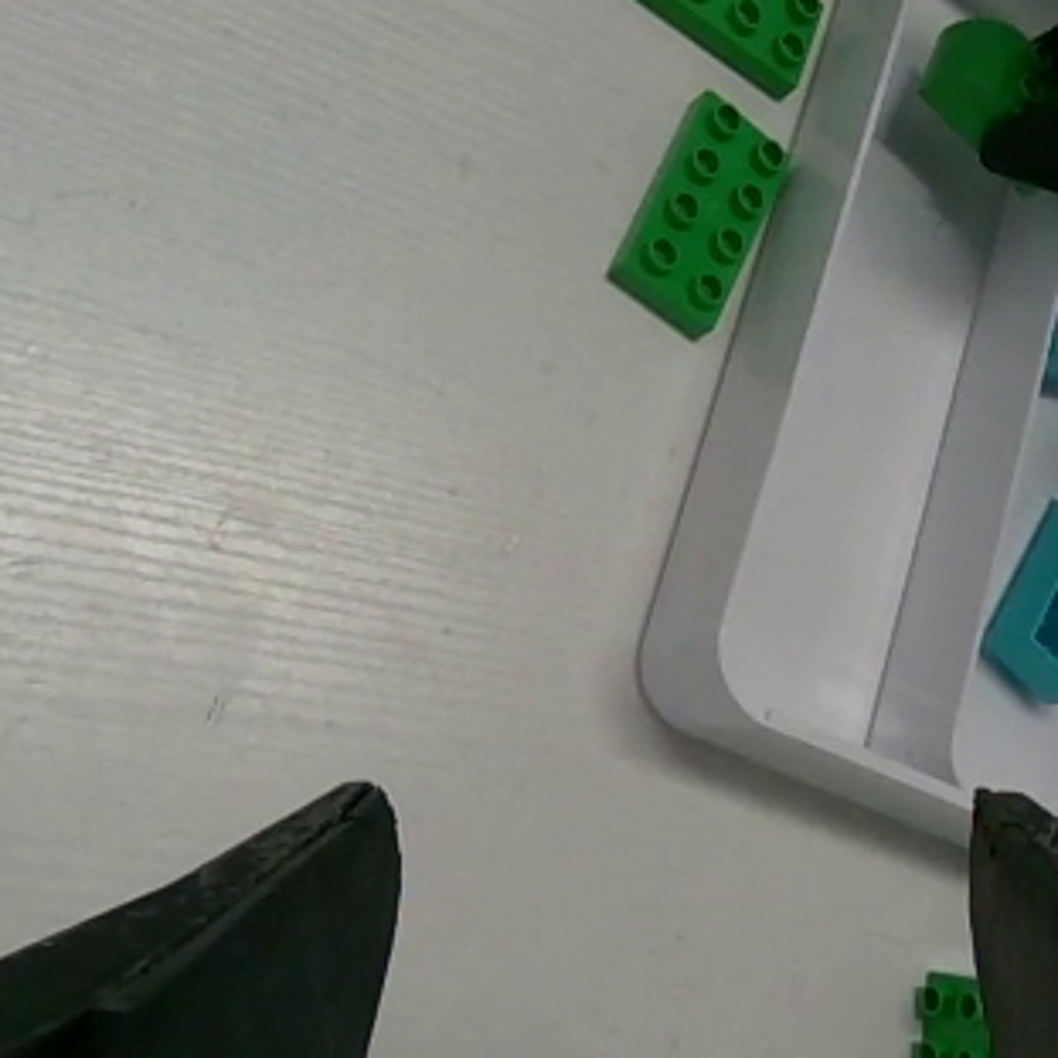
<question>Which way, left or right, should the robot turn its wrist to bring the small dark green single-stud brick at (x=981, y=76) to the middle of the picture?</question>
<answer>right</answer>
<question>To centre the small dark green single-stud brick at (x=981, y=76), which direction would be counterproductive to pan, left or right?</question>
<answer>left</answer>
